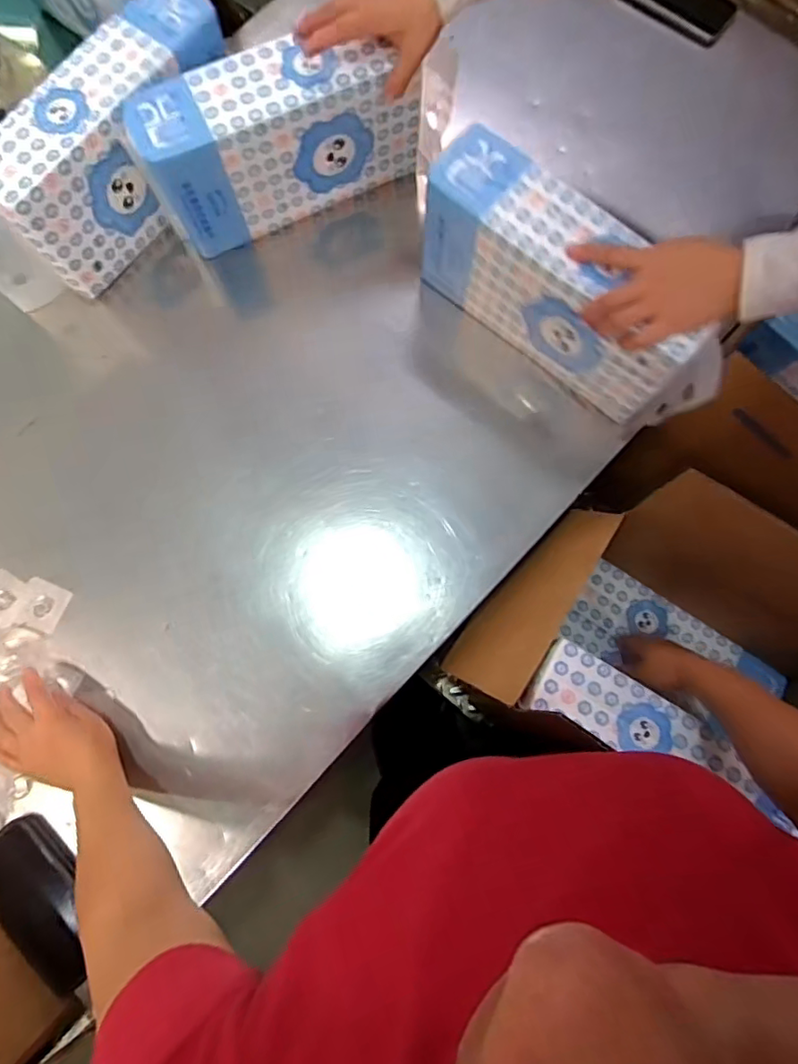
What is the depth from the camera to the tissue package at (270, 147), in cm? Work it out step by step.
Edges: (159, 202), (418, 93)
True size parallel to the image plane ≈ 33.6 cm
Size in the image = √((418 - 159)² + (202 - 93)²) = 281 px
Focal length ≈ 560 px
Depth = focal length · true size / size in the image = 560 · 33.6 / 281 = 67.0 cm
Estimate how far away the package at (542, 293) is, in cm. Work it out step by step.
Edges: (427, 180), (714, 394)
True size parallel to the image plane ≈ 40.1 cm
Size in the image = √((714 - 427)² + (394 - 180)²) = 358 px
Depth = focal length · true size / size in the image = 560 · 40.1 / 358 = 62.7 cm
